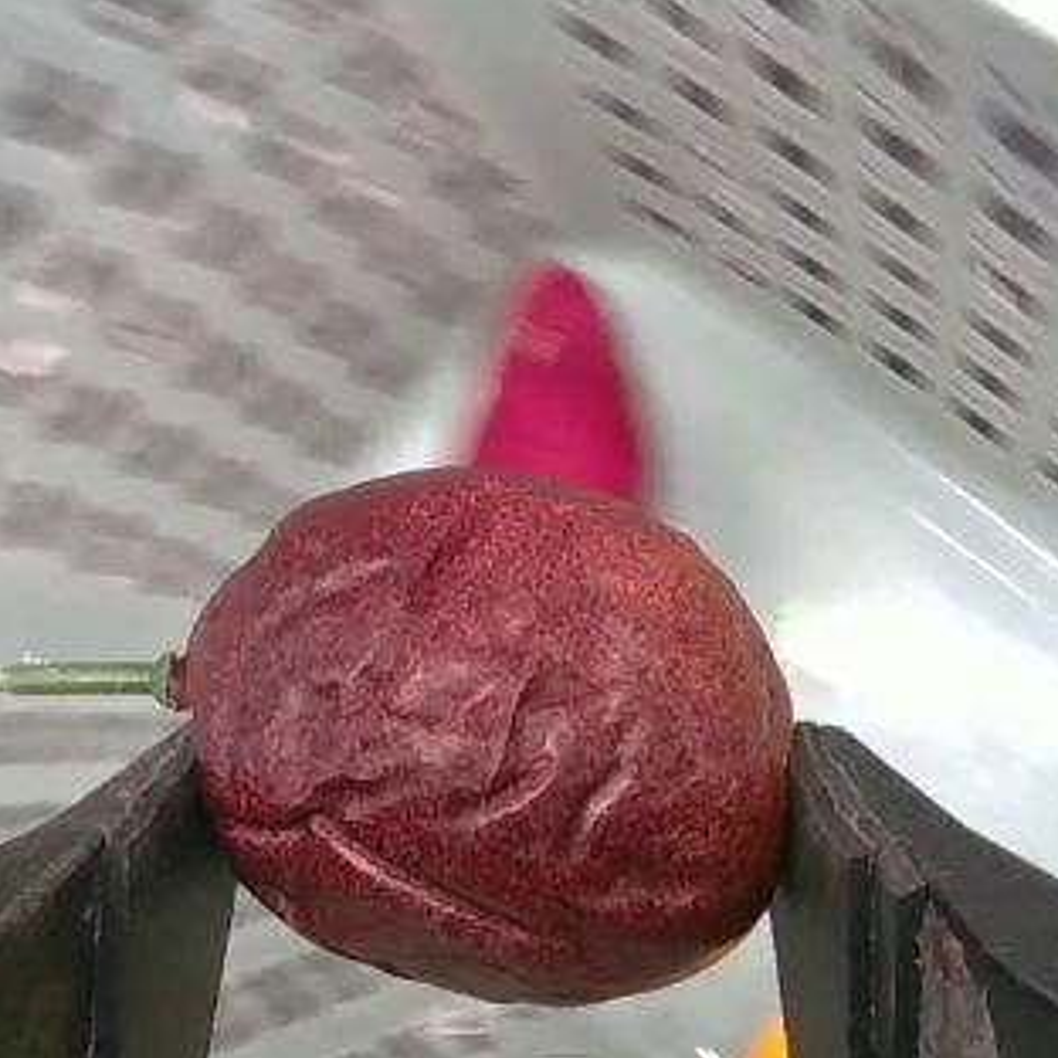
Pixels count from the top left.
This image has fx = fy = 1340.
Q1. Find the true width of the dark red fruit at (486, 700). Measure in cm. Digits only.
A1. 5.8

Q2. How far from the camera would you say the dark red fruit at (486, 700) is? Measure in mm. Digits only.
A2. 119

